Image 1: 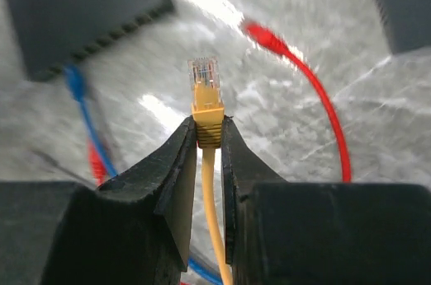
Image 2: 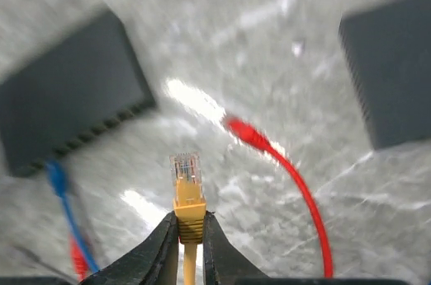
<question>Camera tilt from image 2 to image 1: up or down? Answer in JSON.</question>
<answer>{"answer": "down"}</answer>
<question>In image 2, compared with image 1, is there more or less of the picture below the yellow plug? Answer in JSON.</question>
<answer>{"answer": "less"}</answer>
